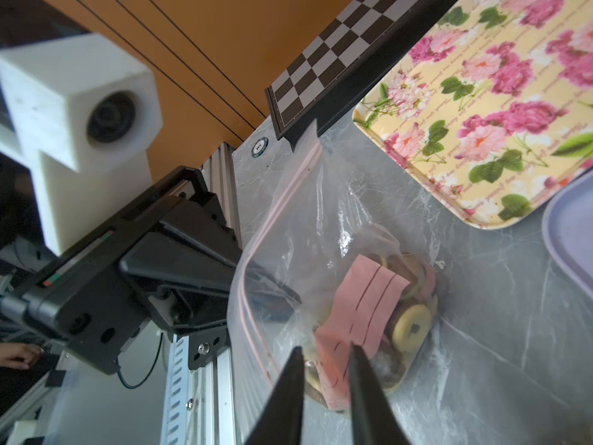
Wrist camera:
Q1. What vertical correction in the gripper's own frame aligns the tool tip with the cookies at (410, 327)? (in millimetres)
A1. down by 24mm

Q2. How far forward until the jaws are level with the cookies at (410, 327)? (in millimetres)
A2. about 35mm

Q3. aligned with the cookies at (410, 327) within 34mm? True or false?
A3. false

